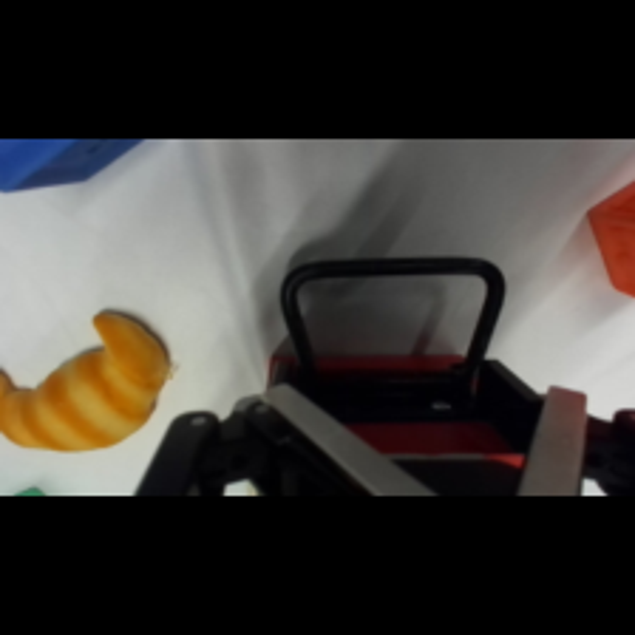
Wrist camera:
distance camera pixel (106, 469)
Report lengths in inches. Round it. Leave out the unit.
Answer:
9
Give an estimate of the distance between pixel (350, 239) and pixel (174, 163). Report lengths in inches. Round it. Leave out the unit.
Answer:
4
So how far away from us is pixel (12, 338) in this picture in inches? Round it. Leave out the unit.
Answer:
8
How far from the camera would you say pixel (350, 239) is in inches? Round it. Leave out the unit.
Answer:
7
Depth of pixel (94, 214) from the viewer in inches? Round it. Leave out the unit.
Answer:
7
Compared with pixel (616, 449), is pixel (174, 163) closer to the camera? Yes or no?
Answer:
No
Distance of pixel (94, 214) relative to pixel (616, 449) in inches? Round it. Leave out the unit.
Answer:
9
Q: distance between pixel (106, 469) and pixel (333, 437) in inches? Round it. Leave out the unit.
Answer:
9
